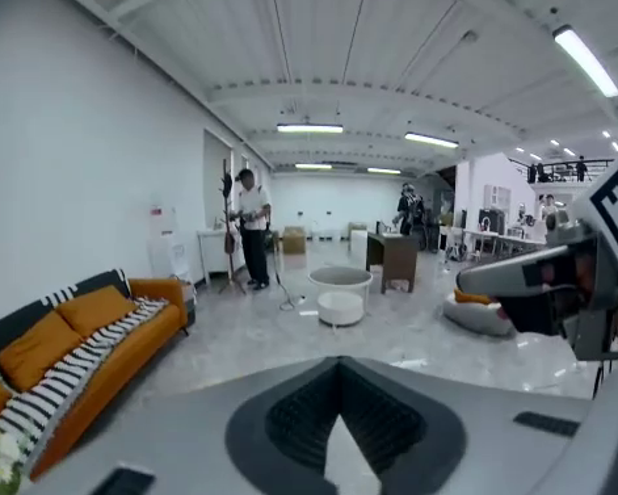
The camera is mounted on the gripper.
[request] At what distance from the camera does the spot at (356, 181) appear? Round it.
[reply] 5.6m.
[request] Quick check: how far is the person at pixel (252, 229) from the spot at (244, 108)? Round it.
[reply] 2.2m.
[request] I want to know how far the spot at (345, 246) is from the camera. Round it.
[reply] 5.9m.
[request] How far does the camera sit from the spot at (288, 155)? Round it.
[reply] 5.7m.
[request] Estimate the distance from the camera to the person at pixel (252, 229). Round it.
[reply] 2.6m.
[request] Looking at this photo, would you say the spot at (201, 349) is nearer to the camera than the spot at (385, 286)? Reply YES or NO.
[reply] YES.
[request] When you look at this photo, can you tell me which of the two, the spot at (244, 108) or the spot at (257, 352), is positioned farther away from the camera that took it?
[reply] The spot at (244, 108).
